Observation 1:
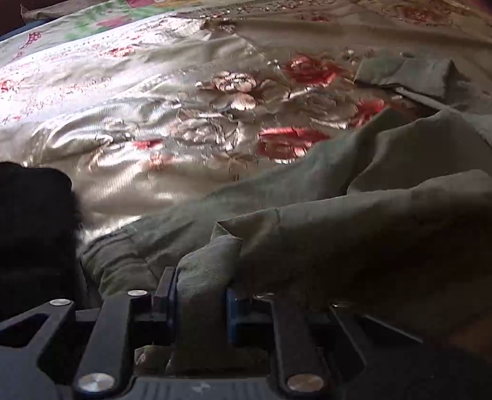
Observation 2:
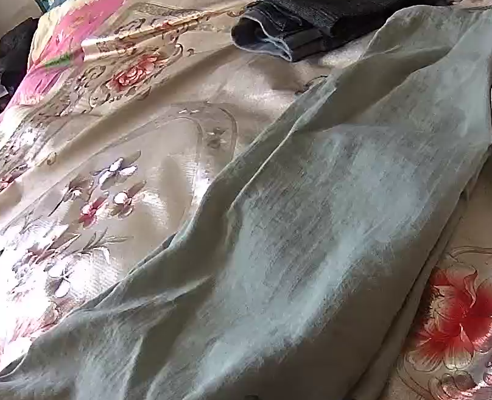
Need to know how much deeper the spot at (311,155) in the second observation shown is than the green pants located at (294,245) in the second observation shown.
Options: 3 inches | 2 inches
2 inches
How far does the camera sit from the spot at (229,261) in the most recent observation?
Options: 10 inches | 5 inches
10 inches
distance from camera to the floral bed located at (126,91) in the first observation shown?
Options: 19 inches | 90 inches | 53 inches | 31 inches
19 inches
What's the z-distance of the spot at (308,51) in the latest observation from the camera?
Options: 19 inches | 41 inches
19 inches
